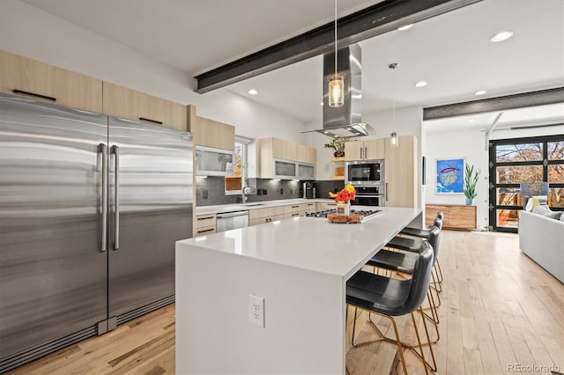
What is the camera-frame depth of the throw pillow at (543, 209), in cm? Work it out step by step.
Edges: (533, 207), (552, 212)
True size parallel to the image plane ≈ 31.9 cm
Size in pixels = √((552 − 533)² + (212 − 207)²) = 20 px
Focal length ≈ 270 px
Distance from the camera = focal length × true size ÷ size in pixels = 270 × 31.9 ÷ 20 = 430.6 cm
